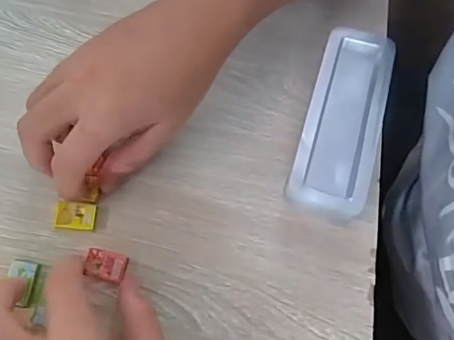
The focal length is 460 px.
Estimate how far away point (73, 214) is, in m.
0.293
